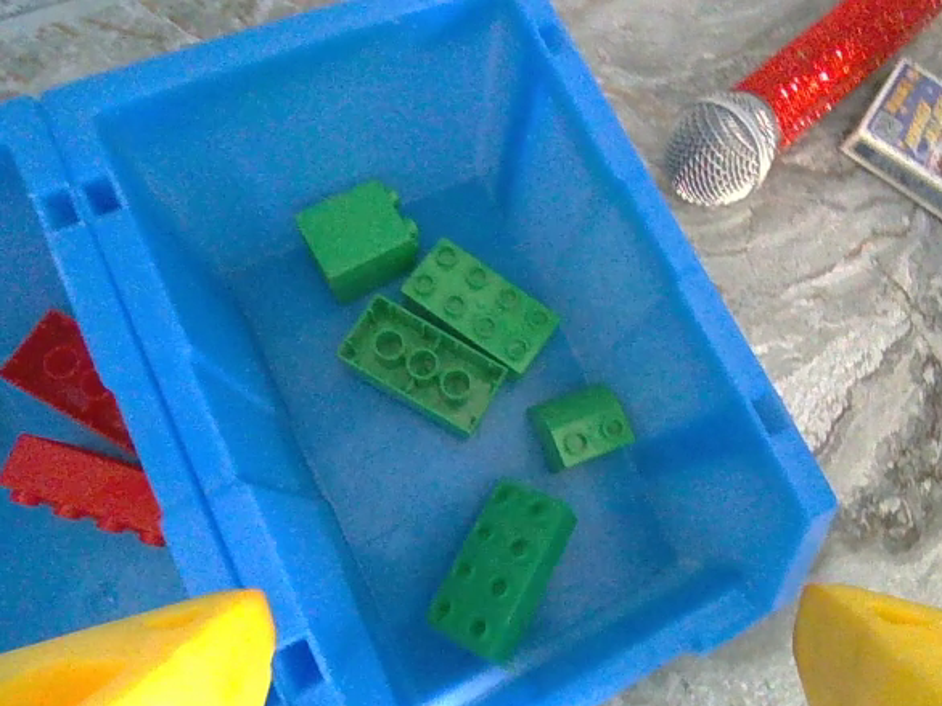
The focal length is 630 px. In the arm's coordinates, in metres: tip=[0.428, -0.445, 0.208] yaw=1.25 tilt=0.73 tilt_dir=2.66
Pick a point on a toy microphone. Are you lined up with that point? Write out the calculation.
Toy microphone: at (724, 143)
Where the gripper would land, going straight down: (473, 587)
Gap right in the image ≈ 0.106 m
Gap up in the image ≈ 0.188 m
Image right, in the arm's axes = (cos(yaw), sin(yaw)) = (cos(1.25), sin(1.25)) = (0.315, 0.949)
Image up, in the arm's axes = (-sin(yaw), cos(yaw)) = (-0.949, 0.315)
Move = gap right * image right + gap up * image up = 0.106 * (0.315, 0.949) + 0.188 * (-0.949, 0.315) = (-0.145, 0.160) m
Target = tip + move = (0.428, -0.445) + (-0.145, 0.160) = (0.283, -0.285) m
Length of the move = sqrt((-0.145)^2 + 0.160^2) = 0.216 m
Lined up (within 0.02 m)? 0.216 >= 0.02, so no
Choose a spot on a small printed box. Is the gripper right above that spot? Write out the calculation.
Small printed box: at (936, 143)
Where the gripper would land, going straight down: (473, 587)
Gap right in the image ≈ 0.238 m
Gap up in the image ≈ 0.220 m
Image right, in the arm's axes = (cos(yaw), sin(yaw)) = (cos(1.25), sin(1.25)) = (0.315, 0.949)
Image up, in the arm's axes = (-sin(yaw), cos(yaw)) = (-0.949, 0.315)
Move = gap right * image right + gap up * image up = 0.238 * (0.315, 0.949) + 0.220 * (-0.949, 0.315) = (-0.134, 0.295) m
Target = tip + move = (0.428, -0.445) + (-0.134, 0.295) = (0.294, -0.150) m
Length of the move = sqrt((-0.134)^2 + 0.295^2) = 0.324 m
Lined up (within 0.02 m)? 0.324 >= 0.02, so no
